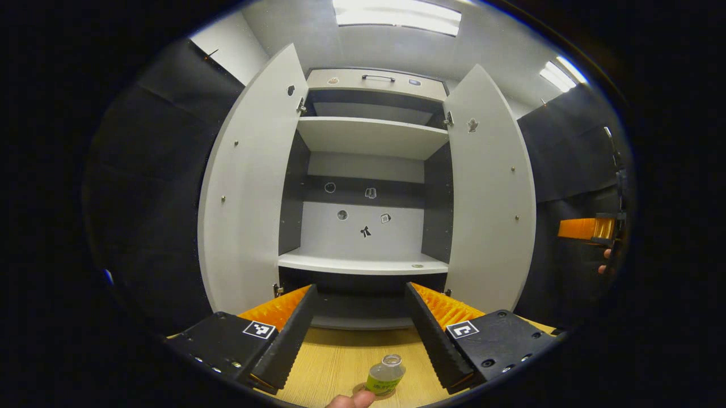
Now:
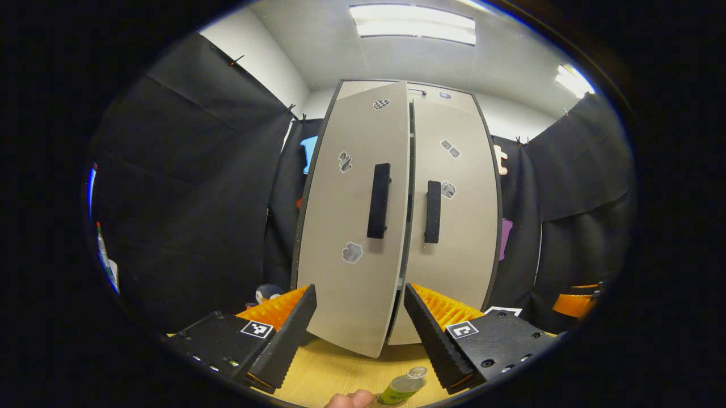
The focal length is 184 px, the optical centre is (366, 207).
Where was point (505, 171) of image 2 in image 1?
hidden
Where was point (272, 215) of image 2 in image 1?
hidden
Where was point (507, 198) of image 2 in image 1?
hidden
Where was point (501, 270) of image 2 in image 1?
hidden
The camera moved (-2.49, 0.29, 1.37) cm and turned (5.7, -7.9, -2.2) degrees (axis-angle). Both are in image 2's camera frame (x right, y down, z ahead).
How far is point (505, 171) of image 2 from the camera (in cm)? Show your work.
In image 1: hidden, so can't triangulate
Estimated depth: about 92.7 cm
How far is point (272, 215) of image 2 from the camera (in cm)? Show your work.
In image 1: hidden, so can't triangulate
Estimated depth: about 98.2 cm
